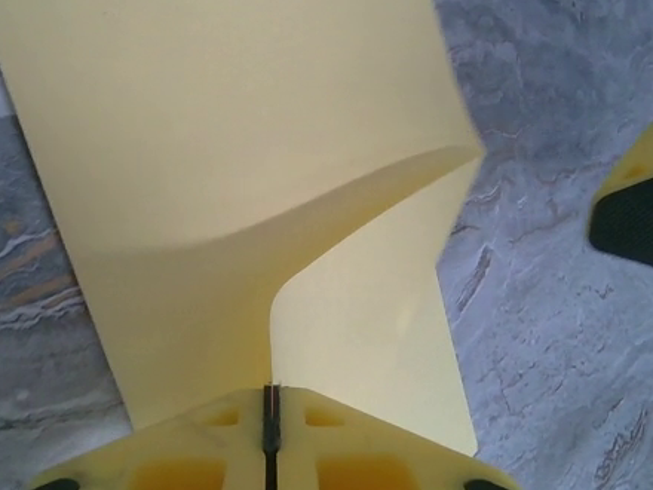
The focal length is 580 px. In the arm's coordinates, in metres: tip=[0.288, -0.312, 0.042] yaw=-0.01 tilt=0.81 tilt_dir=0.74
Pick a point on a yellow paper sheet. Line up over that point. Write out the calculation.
Yellow paper sheet: pixel (211, 23)
Where the gripper would land: (184, 387)
Error right in the picture ≈ 0.004 m
Error up in the picture ≈ 0.074 m
Picture right, in the arm's axes = (cos(yaw), sin(yaw)) = (cos(-0.01), sin(-0.01)) = (1.000, -0.010)
Picture up, in the arm's axes = (-sin(yaw), cos(yaw)) = (0.010, 1.000)
Move = error right * picture right + error up * picture up = 0.004 * (1.000, -0.010) + 0.074 * (0.010, 1.000) = (0.005, 0.074) m
Target = tip + move = (0.288, -0.312) + (0.005, 0.074) = (0.293, -0.238) m
Length of the move = sqrt(0.005^2 + 0.074^2) = 0.074 m
Already lined up (within 0.02 m)? 0.074 >= 0.02, so no
